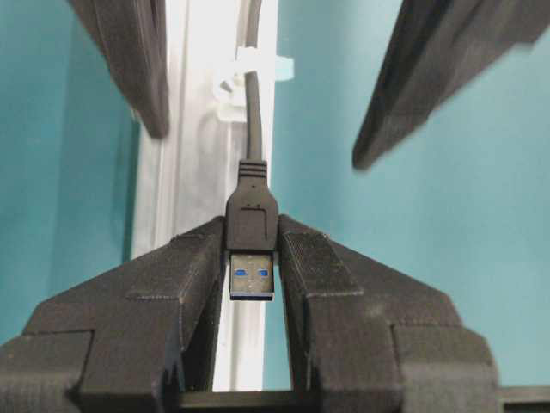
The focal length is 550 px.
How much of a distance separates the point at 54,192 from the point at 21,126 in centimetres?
3.7

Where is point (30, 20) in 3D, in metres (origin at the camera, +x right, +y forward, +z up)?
(-0.119, 0.276, 0.092)

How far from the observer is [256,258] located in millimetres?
155

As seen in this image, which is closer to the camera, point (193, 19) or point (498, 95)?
point (193, 19)

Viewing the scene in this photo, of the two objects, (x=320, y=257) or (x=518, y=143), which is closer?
(x=320, y=257)

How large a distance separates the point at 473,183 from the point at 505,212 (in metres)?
0.02

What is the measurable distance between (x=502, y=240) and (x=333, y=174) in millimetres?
91

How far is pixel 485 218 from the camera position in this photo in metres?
0.28

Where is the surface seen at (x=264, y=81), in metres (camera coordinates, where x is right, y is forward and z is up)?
(0.000, 0.255, 0.057)

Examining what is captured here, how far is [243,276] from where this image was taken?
0.15m

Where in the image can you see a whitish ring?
[244,72]

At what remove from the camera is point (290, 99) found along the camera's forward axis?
0.911 ft

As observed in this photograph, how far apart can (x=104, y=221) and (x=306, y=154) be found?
4.11 inches

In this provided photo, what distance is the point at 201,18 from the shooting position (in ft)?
0.85

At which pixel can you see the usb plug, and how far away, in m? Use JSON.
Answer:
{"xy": [252, 249], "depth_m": 0.153}

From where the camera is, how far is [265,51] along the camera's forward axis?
0.26 meters

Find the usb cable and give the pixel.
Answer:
(252, 102)

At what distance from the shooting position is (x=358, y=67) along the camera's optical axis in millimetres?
282

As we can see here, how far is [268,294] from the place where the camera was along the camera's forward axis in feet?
0.50

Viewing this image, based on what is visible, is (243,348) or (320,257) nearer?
(320,257)
